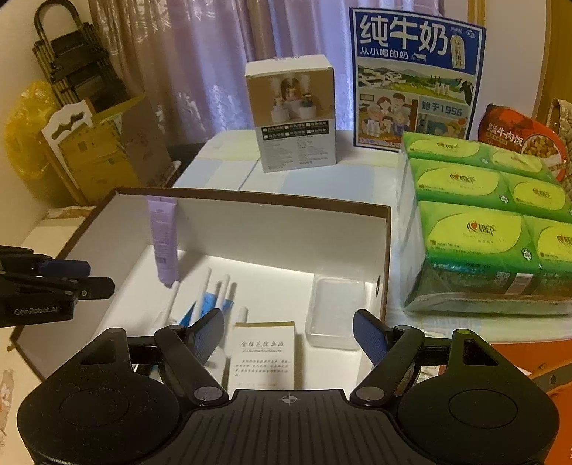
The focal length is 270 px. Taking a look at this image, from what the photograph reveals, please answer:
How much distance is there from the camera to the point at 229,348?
27.3 centimetres

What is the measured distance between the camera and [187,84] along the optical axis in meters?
1.368

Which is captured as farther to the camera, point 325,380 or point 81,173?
point 81,173

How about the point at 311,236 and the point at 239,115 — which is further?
the point at 239,115

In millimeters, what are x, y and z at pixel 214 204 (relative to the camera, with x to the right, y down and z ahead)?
(-76, -30, 289)

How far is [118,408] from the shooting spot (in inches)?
1.70

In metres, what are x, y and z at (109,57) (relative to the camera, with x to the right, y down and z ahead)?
(-1.141, -1.162, 1.253)

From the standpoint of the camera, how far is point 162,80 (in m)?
1.352

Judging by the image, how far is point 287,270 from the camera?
1.109 feet

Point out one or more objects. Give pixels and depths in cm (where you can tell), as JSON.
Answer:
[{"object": "white carton", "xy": [291, 114], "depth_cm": 41.3}, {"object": "blue milk poster", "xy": [415, 81], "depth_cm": 38.3}, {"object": "clear plastic case", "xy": [332, 312]}, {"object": "cream box", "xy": [264, 356], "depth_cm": 23.1}]

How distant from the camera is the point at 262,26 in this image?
3.309ft

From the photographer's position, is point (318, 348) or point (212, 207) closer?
point (318, 348)

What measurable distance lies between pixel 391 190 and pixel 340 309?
233mm

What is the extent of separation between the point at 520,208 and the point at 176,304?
1.435 feet

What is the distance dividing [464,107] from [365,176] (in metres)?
0.231

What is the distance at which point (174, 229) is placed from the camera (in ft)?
1.029

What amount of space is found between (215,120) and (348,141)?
1.243m

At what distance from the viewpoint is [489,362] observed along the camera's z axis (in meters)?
0.060
